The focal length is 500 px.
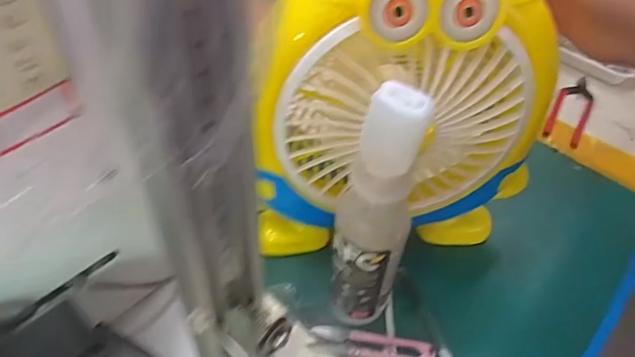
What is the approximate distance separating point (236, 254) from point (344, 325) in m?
0.226

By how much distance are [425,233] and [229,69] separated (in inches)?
14.75

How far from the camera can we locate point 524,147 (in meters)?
0.402

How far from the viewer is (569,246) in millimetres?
473

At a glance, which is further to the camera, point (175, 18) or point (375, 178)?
point (375, 178)

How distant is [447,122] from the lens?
36.3 cm

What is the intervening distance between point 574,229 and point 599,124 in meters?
0.236

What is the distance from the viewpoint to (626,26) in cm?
34.8

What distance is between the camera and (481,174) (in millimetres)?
409

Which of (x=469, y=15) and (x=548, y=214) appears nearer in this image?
(x=469, y=15)

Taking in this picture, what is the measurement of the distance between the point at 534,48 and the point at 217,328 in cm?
28.0

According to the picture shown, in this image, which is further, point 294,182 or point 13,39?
point 294,182

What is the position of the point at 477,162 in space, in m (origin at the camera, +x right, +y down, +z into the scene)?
(0.130, -0.013, 0.401)

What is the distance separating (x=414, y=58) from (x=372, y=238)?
0.527ft

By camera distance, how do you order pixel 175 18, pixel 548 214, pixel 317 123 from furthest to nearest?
pixel 548 214
pixel 317 123
pixel 175 18

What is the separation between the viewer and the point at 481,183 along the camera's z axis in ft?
1.362

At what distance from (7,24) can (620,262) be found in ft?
1.613

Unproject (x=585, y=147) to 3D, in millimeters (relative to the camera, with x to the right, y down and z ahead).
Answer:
(313, -36, 579)

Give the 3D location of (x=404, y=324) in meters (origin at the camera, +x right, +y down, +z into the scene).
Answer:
(0.076, 0.127, 0.433)

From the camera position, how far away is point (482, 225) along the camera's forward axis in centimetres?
48.0

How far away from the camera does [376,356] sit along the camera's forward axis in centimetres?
39.8

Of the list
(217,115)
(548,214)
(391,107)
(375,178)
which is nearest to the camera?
(217,115)

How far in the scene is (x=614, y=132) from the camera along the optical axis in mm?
619
